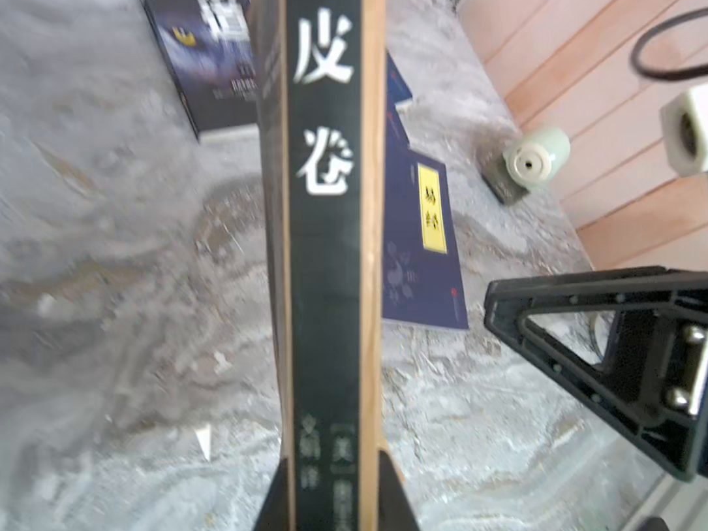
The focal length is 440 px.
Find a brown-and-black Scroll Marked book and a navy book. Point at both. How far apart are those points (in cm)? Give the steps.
Brown-and-black Scroll Marked book: at (338, 515), depth ≈ 6.0 cm
Navy book: at (425, 298), depth ≈ 41.3 cm
Difference across the image ≈ 9.0 cm
Depth difference = 41.3 - 6.0 = 35.3 cm
Total distance = √(difference across the image² + depth difference²) = √(9.0² + 35.3²) = 36.4 cm
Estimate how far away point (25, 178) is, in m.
0.305
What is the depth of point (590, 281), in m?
0.170
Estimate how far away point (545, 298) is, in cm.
17.5
